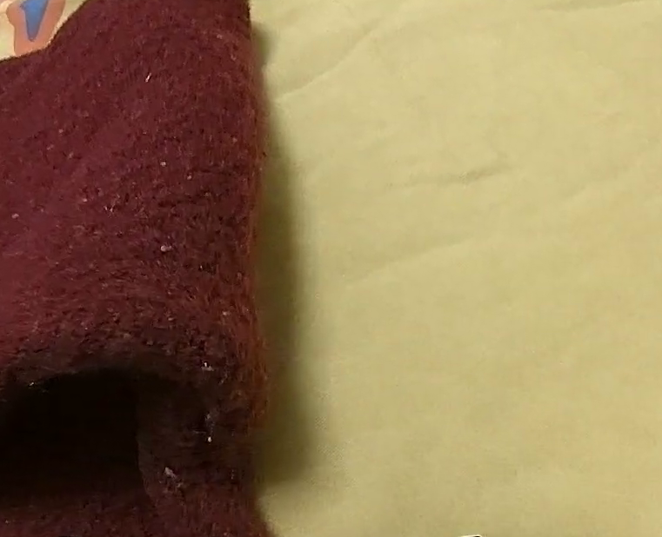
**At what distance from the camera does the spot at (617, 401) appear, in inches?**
4.7 inches

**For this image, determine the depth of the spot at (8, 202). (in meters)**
0.140 meters

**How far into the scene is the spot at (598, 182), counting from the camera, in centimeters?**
15.2 centimeters

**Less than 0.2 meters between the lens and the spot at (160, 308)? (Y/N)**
Y

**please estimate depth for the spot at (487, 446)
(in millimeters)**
117 millimeters

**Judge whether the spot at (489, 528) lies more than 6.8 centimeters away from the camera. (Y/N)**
Y

